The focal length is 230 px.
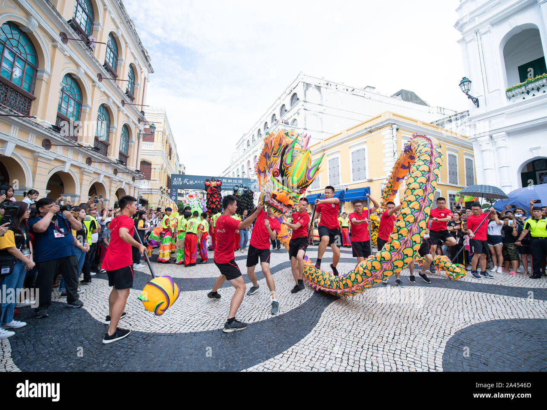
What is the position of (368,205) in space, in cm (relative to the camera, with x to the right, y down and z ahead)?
(594, 1, 1426)

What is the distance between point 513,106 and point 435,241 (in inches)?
380

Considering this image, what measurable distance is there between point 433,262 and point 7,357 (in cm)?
748

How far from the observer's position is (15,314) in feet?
11.3

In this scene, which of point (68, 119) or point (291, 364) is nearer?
point (291, 364)

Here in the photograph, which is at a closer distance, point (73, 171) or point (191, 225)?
point (191, 225)

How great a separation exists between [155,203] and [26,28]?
2052 cm

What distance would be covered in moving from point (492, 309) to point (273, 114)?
30.1m

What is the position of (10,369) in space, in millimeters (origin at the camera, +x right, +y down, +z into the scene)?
(-2472, 1546, 2152)

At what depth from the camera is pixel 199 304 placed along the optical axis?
3.96 metres

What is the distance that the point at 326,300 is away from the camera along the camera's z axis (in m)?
4.00

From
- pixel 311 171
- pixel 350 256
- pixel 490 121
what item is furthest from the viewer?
pixel 490 121

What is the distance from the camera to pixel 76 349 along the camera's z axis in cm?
251

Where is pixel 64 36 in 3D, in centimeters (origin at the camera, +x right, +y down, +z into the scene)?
(-795, -641, 868)

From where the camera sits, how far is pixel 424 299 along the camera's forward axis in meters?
4.12

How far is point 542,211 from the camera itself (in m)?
5.65

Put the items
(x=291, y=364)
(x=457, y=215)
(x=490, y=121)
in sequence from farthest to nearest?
(x=490, y=121)
(x=457, y=215)
(x=291, y=364)

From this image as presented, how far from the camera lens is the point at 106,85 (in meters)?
12.0

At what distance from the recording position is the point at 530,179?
35.5 ft

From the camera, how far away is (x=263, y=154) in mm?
4192

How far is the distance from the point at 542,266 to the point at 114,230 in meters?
9.80

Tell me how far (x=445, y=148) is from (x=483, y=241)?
1365cm

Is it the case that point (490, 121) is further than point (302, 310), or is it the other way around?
point (490, 121)
